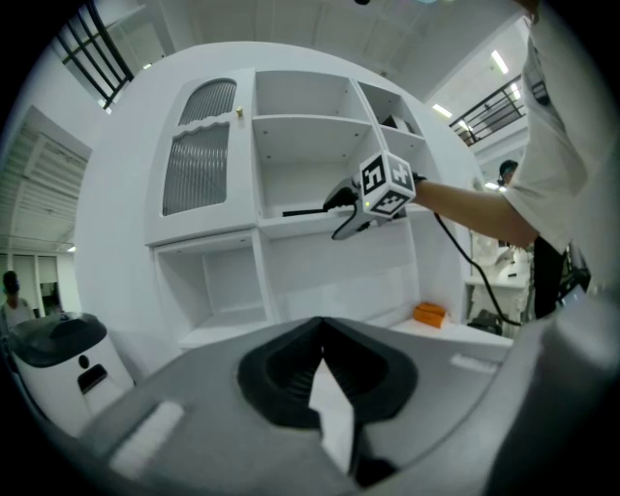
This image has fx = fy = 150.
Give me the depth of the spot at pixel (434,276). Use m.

0.601 meters

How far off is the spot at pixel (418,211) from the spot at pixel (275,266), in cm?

54.4 centimeters

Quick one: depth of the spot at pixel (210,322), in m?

0.400 meters

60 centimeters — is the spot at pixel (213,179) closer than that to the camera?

yes

